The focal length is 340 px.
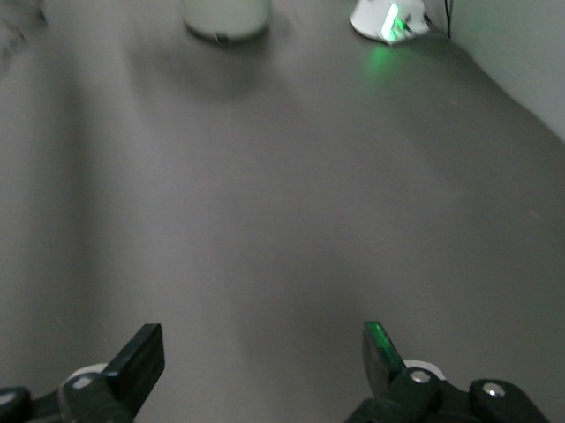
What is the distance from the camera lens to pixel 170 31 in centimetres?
88.2

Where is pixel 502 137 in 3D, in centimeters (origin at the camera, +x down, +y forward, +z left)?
(-17.5, 76.6, -49.1)

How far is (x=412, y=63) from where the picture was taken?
2.928ft

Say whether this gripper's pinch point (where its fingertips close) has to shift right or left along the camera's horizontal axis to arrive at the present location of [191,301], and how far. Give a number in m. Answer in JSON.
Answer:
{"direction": "left", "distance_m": 0.131}

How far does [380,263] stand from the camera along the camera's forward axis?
0.574 metres

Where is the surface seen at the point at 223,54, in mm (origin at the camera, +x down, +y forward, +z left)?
(-402, 848, 153)

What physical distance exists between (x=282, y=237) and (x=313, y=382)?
0.229 m

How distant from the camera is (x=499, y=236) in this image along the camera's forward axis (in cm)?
62.1

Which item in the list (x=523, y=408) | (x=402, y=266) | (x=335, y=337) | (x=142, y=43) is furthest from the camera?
(x=142, y=43)

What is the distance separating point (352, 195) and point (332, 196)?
4.0 centimetres

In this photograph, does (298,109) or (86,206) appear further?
(298,109)

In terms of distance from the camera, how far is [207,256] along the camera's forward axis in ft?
1.824

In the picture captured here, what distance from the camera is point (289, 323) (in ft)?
1.667

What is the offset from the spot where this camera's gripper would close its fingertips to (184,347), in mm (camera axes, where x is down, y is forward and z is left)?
(124, 314, 131)

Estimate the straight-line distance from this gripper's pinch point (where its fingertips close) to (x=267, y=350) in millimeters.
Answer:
347

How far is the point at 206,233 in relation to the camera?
57.6cm

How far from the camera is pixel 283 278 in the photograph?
0.546m

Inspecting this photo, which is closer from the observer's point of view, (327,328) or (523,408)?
(523,408)

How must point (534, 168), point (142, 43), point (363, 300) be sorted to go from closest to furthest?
point (363, 300) < point (534, 168) < point (142, 43)

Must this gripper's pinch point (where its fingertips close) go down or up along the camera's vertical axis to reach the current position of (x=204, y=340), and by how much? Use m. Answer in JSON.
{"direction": "down", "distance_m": 0.117}

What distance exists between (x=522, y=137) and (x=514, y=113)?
0.275 ft

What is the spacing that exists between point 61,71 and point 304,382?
0.821 meters

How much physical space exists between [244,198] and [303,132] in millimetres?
210

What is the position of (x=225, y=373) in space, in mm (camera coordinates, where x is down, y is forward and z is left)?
(216, 465, 82)

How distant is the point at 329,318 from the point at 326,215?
7.29 inches

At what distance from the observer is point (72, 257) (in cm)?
53.5

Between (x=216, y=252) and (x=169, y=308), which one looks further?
(x=216, y=252)
